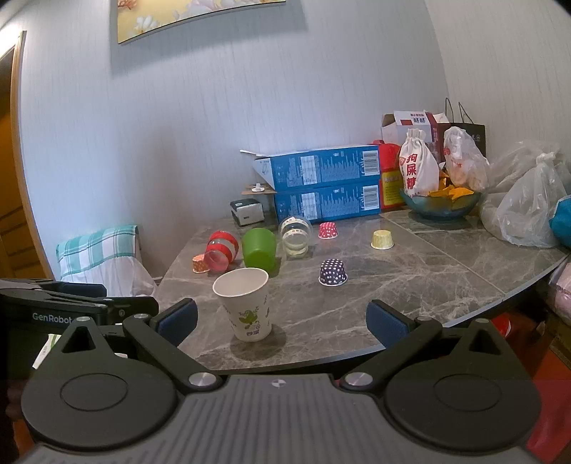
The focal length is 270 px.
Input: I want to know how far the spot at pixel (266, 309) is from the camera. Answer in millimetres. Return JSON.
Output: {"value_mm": 310}
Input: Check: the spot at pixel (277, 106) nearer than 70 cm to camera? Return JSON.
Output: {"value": false}
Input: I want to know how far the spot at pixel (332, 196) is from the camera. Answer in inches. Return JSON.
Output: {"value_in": 27.8}
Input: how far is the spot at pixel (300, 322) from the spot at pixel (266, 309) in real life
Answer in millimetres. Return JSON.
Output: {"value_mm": 56}
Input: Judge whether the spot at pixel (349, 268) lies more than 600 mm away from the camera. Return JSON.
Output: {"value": false}
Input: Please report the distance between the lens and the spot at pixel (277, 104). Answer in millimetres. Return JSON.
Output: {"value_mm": 846}
